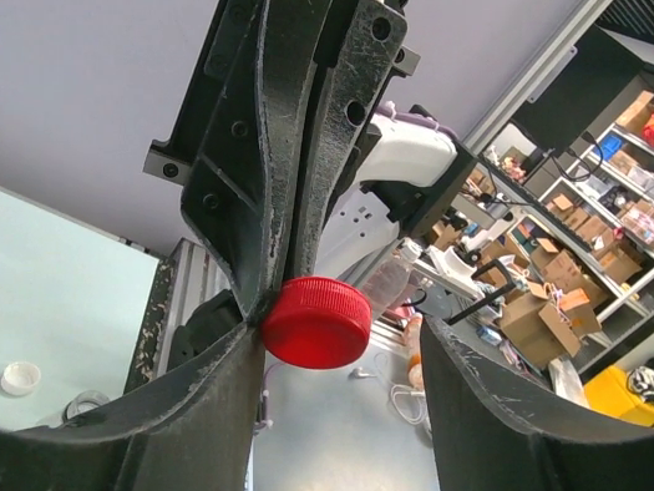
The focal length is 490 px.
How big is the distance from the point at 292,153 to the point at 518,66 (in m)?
0.708

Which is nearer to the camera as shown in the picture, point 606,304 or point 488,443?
point 488,443

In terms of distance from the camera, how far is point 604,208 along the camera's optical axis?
4.285 m

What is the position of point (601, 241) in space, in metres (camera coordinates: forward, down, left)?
(4.253, -0.040, -2.461)

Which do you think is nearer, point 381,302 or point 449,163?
point 449,163

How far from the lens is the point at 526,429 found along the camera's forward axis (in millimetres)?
66

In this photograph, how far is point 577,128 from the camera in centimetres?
90.1

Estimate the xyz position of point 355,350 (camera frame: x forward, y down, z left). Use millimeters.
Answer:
(139, 30, -8)

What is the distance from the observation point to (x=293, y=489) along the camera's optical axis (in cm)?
56.7

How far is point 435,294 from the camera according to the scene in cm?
192.2

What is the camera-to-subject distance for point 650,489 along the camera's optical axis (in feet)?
0.136

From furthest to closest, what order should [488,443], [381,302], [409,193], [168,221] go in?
[381,302]
[168,221]
[409,193]
[488,443]

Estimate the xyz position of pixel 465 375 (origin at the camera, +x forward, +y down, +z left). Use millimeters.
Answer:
(95, 26, -28)

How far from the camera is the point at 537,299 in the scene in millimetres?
3668

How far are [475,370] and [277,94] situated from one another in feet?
0.358

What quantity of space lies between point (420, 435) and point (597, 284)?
399.1 cm

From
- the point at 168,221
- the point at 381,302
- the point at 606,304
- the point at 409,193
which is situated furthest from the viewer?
the point at 606,304

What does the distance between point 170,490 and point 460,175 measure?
47.8 centimetres

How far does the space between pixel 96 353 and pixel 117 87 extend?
36.9 centimetres

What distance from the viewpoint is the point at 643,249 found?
4002 millimetres

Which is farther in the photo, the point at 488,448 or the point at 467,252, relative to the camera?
the point at 467,252

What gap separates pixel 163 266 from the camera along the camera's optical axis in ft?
2.513

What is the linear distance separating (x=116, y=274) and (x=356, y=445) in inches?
16.37
